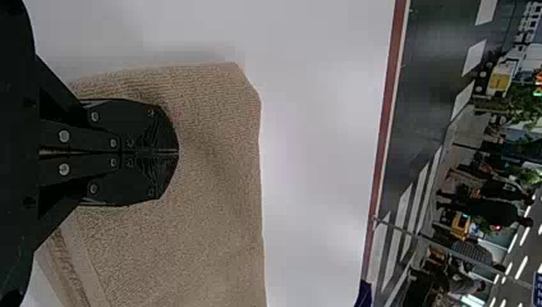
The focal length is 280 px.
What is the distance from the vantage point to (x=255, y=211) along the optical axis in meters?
0.284

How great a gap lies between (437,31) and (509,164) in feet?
16.685

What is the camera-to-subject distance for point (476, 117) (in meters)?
7.362

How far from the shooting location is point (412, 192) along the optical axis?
4711 millimetres

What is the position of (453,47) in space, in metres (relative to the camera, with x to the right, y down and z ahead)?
(2.869, -1.646, 4.322)

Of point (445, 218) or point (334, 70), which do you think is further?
point (445, 218)

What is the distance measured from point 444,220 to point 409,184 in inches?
139.79

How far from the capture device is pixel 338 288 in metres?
0.632

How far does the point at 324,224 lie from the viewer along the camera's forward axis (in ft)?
1.560

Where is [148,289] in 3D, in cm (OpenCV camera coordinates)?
(-9.8, 11.0, 22.0)

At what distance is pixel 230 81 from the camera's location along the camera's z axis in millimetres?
224

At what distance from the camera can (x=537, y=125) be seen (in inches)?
274.43

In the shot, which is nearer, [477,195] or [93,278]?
[93,278]

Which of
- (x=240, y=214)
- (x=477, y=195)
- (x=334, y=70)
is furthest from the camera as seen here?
(x=477, y=195)

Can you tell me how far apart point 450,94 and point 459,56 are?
0.643 metres

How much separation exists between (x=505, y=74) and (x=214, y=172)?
8891 millimetres

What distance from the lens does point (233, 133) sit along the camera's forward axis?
0.236 m

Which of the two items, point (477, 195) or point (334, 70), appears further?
point (477, 195)

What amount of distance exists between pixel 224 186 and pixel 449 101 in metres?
5.961

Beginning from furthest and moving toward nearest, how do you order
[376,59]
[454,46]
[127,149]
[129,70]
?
1. [454,46]
2. [376,59]
3. [129,70]
4. [127,149]

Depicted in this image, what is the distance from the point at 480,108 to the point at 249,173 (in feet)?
28.458

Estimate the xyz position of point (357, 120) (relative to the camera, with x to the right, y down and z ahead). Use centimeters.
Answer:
(14.3, -5.2, 46.1)

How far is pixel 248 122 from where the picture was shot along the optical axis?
24.5 centimetres
